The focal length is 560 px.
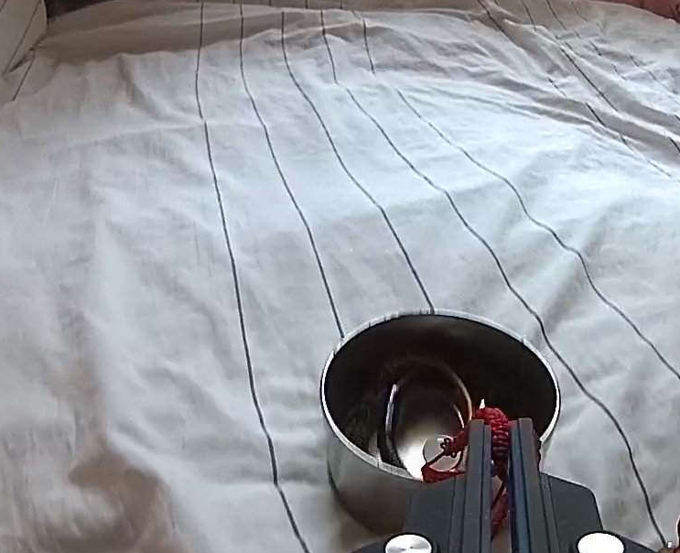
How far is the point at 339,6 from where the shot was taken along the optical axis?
791mm

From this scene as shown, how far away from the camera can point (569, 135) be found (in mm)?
558

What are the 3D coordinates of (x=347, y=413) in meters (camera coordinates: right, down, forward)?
(0.002, 0.058, 0.236)

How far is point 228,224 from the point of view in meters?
0.37

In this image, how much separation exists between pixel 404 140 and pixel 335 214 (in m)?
0.16

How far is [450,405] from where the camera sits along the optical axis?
0.25 metres

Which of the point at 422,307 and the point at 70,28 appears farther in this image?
the point at 70,28

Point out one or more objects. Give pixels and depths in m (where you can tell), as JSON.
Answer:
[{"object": "round metal tin", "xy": [357, 460], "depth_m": 0.198}, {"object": "white striped bedsheet", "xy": [128, 267], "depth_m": 0.322}, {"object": "red braided bracelet", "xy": [446, 464]}]

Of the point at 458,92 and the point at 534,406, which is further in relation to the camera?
the point at 458,92

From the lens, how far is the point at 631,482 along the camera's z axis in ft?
0.71

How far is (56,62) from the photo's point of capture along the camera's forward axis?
0.62 m

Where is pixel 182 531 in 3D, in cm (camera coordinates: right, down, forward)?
(-6.1, 8.8, 18.3)

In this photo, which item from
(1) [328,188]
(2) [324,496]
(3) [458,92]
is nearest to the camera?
(2) [324,496]

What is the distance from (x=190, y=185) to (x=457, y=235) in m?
0.20

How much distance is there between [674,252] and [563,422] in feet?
0.63

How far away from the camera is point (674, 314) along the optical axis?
0.992 feet

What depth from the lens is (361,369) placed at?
249 mm

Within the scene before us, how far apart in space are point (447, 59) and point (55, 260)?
550 millimetres
